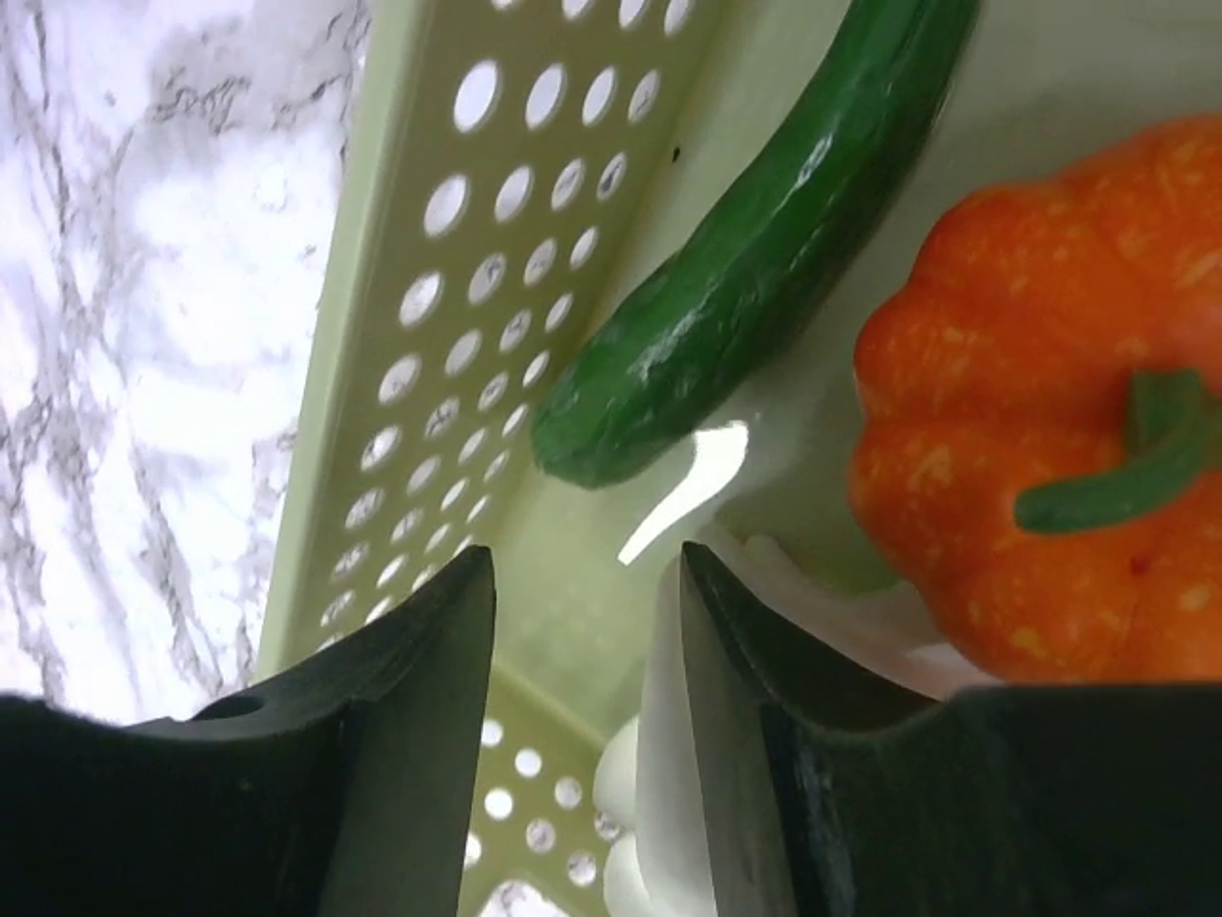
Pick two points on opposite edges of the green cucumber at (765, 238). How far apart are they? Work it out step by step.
True size ≈ 2.5 cm
Edge pixels: (719, 203), (829, 288)
Size in the image = sqrt((829 - 719)^2 + (288 - 203)^2) = 139 px
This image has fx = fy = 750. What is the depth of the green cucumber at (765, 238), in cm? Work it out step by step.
Depth = focal length * true size / size in the image = 750 * 2.5 / 139 = 13.5 cm
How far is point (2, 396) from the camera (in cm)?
32.2
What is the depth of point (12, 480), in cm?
35.3
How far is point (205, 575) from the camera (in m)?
0.31
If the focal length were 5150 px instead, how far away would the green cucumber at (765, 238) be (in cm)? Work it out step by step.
Depth = focal length * true size / size in the image = 5150 * 2.5 / 139 = 92.6 cm
